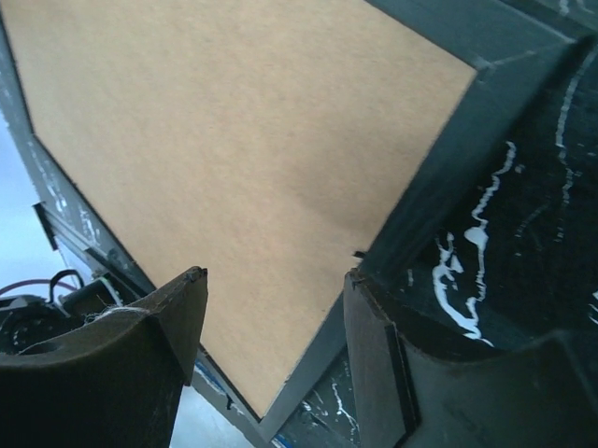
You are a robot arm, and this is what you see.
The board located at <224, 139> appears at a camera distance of 19.9 centimeters.
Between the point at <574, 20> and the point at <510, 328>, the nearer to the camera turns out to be the point at <574, 20>.
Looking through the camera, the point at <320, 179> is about 16.7 centimeters away.
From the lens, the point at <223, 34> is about 16.8 centimeters away.
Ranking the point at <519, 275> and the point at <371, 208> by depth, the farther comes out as the point at <371, 208>.
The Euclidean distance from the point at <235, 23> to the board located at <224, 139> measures 5.5 centimeters.
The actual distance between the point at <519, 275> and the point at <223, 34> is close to 14.5 centimeters.
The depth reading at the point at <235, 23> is 16.0 centimeters.
